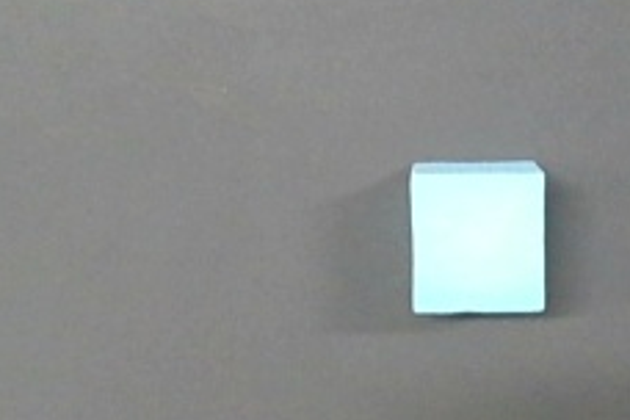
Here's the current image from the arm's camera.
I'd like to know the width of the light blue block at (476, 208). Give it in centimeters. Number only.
5.6
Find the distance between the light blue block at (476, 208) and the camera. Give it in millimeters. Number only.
462
